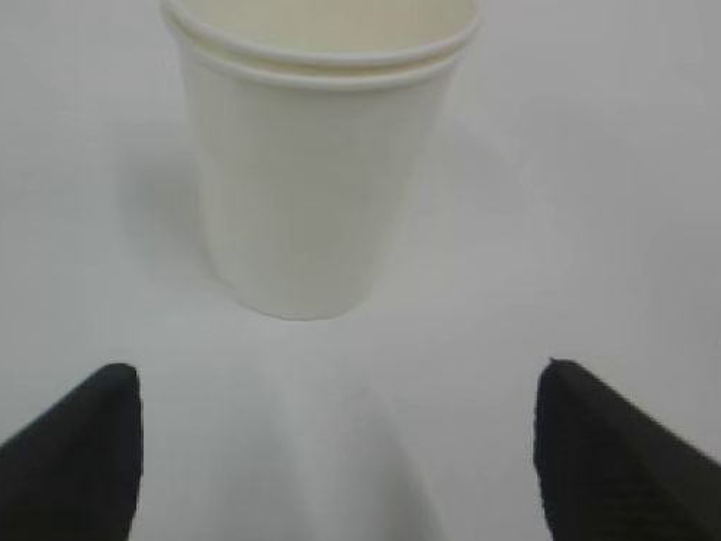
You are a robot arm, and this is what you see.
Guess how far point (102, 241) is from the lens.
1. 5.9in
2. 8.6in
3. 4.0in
2
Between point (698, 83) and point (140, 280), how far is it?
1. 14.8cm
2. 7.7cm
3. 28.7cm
3
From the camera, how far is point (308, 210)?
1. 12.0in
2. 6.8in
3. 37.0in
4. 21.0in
2
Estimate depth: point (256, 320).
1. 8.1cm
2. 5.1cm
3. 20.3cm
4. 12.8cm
3
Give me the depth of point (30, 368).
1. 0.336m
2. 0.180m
2
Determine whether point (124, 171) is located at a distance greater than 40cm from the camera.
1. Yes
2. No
2
